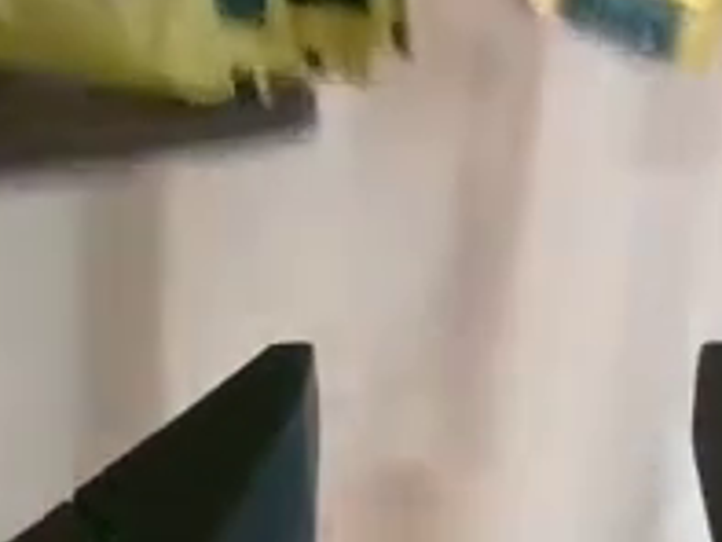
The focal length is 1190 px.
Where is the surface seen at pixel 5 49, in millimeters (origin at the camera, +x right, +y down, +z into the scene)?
(-56, -35, 189)

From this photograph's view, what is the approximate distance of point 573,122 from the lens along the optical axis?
318mm

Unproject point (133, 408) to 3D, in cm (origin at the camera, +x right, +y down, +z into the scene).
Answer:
(-5.2, 3.1, 28.0)

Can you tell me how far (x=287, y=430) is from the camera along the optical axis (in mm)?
87

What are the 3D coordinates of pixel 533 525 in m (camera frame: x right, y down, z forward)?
(0.053, 0.078, 0.369)

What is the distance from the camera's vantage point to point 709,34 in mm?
328

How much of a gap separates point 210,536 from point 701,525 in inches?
14.77

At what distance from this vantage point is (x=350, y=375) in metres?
0.310

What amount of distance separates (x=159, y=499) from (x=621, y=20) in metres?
0.262

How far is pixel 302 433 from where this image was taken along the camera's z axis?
9.2cm

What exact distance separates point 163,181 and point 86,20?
0.083 metres

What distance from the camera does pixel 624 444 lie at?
1.239 feet

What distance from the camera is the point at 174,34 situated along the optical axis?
0.181 metres

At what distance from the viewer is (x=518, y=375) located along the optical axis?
34.2 cm

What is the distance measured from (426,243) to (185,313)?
0.067 m

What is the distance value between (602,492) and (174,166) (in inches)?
7.51

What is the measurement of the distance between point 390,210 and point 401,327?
0.111 feet

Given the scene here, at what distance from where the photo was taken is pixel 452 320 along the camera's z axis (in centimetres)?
32.2
